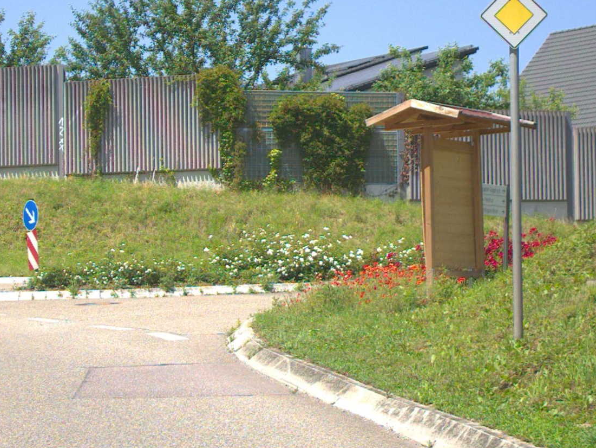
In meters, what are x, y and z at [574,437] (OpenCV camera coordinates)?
(1.61, 1.24, 10.93)

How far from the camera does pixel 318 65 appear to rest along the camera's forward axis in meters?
57.7

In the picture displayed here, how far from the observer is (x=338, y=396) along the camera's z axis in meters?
15.4

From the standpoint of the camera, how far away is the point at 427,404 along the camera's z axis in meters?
13.7

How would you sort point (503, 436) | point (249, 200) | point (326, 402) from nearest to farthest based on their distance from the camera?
point (503, 436), point (326, 402), point (249, 200)

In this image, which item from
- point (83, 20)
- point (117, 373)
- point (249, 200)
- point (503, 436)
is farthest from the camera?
point (83, 20)

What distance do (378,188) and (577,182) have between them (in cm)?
591

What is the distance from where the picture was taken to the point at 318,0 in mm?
57040

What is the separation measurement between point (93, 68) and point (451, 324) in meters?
37.5

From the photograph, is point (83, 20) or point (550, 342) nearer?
point (550, 342)

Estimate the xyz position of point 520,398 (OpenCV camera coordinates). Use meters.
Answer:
(1.58, 1.23, 13.27)

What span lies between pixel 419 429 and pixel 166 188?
38.9m

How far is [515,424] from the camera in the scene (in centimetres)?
1179

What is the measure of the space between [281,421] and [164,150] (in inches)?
1535

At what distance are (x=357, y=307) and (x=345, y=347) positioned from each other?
5138mm

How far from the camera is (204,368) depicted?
18.5 metres

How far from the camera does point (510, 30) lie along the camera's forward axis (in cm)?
1570

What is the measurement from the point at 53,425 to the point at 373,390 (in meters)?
2.63

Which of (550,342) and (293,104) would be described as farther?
(293,104)

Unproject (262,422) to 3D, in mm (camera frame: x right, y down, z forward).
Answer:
(-260, 1467, 13784)

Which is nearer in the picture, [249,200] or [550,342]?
[550,342]

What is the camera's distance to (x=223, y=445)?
12.5 metres

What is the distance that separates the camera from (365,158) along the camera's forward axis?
52.6 meters
